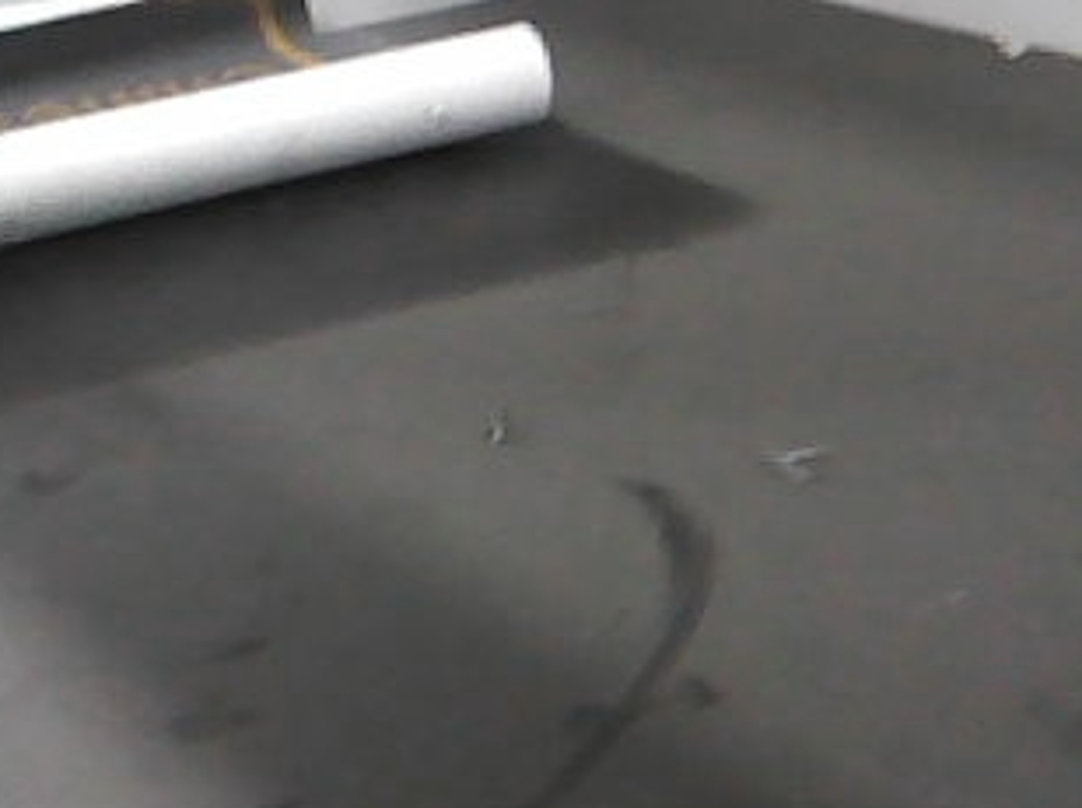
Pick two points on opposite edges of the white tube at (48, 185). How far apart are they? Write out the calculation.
Real span ≈ 3.4 cm
Endpoints: (35, 126), (58, 229)
Span in pixels = √((58 - 35)² + (229 - 126)²) = 106 px
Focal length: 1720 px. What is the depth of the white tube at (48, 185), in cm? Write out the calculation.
Distance = focal length × real span / span in pixels = 1720 × 3.4 / 106 = 55.2 cm
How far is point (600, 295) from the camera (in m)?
0.56
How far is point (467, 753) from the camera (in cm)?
35.3
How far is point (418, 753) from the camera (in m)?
0.35
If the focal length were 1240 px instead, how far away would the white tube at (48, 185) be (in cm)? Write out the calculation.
Distance = focal length × real span / span in pixels = 1240 × 3.4 / 106 = 39.8 cm
